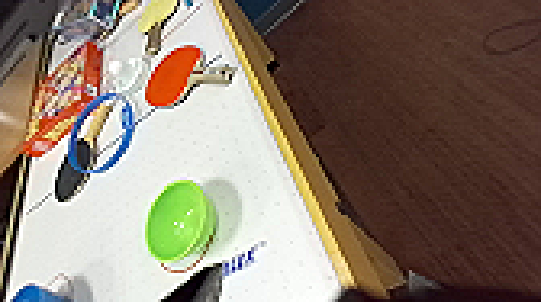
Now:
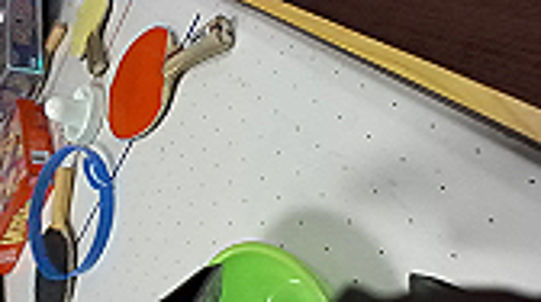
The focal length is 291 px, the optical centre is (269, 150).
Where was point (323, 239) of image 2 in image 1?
[222, 194]
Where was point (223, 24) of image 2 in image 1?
[227, 71]
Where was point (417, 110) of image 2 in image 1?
[277, 154]
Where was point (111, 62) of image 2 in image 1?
[161, 49]
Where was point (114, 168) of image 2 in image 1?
[138, 119]
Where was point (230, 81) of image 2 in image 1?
[219, 102]
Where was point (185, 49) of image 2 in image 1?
[203, 74]
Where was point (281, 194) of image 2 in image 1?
[215, 169]
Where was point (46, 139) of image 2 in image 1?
[97, 78]
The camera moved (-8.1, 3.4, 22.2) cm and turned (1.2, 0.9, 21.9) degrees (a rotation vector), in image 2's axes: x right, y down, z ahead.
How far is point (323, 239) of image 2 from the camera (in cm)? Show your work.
Match in image 1: (222, 194)
Lens distortion: small
Corrected for the turn = (222, 194) rotated by (-1.2, -0.9, -21.9) degrees = (238, 216)
Parallax in x = 238 - 323 = -85 px
Pixels from centre = 238 - 269 = -31 px
Depth = (focal length * move right - pixels from centre * move ahead) / parallax = (291 * (-8.1) - (-31) * 22.2) / (-85) = (-2357.1 - (-688.2)) / (-85) = -1668.9 / (-85) = 19.6 cm
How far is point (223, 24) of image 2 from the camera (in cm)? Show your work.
Match in image 1: (227, 71)
Lens distortion: small
Corrected for the turn = (227, 71) rotated by (-1.2, -0.9, -21.9) degrees = (197, 99)
Parallax in y = 99 - 24 = 75 px
Pixels from centre = 99 - 150 = -51 px
Depth = (focal length * move down - pixels from centre * move ahead) / parallax = (291 * 3.4 - (-51) * 22.2) / 75 = (989.4 - (-1132.2)) / 75 = 2121.6 / 75 = 28.3 cm
